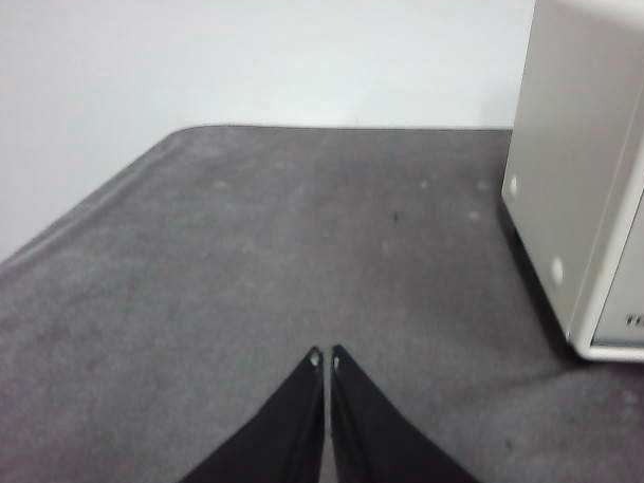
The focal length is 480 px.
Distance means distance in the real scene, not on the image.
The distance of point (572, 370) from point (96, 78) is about 0.710 metres.
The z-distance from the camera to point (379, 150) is 0.637 metres.
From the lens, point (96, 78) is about 0.709 metres away.
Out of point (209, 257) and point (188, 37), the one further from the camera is point (188, 37).
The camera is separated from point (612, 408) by 0.273 metres.
